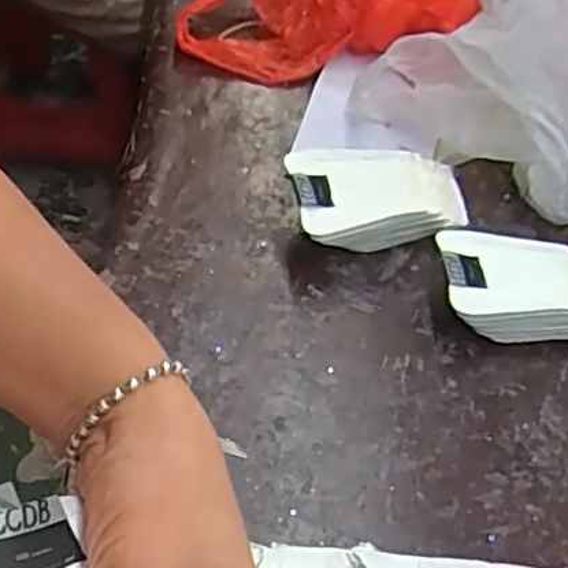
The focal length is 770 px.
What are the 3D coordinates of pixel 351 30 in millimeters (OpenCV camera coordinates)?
(64, -246, 787)

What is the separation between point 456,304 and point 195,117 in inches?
12.92

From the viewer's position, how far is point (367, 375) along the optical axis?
0.60 m

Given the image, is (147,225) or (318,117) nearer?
(147,225)

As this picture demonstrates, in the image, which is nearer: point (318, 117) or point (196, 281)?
point (196, 281)

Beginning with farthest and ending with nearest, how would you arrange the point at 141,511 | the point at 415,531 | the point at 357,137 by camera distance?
the point at 357,137
the point at 415,531
the point at 141,511

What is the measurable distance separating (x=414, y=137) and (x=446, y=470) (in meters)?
0.32

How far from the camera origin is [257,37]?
0.84 m

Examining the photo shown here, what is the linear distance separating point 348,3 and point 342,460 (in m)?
0.45

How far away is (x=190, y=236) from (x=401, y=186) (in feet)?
0.60

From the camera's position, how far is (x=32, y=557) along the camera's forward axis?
0.27 metres

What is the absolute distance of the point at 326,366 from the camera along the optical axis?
0.60m

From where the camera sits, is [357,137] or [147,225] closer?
[147,225]

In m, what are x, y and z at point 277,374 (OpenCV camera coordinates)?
(-0.006, 0.071, 0.597)

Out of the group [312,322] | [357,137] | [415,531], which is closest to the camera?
[415,531]

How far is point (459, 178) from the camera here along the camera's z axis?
735 mm

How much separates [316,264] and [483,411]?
186mm

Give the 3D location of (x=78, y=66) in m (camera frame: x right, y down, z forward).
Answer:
(-0.504, -0.530, 1.909)

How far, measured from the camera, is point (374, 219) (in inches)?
25.24

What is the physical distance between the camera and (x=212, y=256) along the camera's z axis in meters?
0.66

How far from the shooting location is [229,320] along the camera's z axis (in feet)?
2.04

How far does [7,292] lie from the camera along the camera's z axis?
0.28 metres

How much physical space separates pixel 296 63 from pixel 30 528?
0.62 meters
